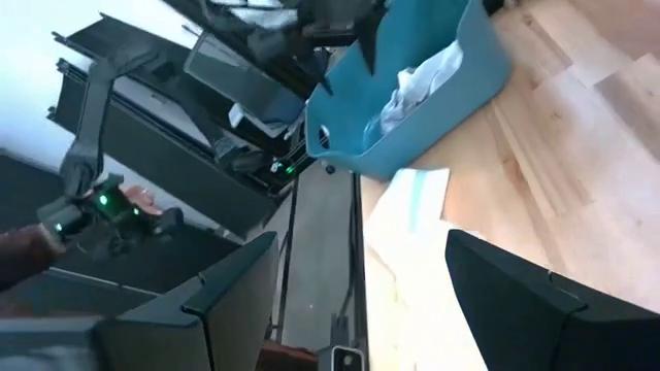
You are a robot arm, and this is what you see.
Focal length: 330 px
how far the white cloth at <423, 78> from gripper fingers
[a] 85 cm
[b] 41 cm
[b]
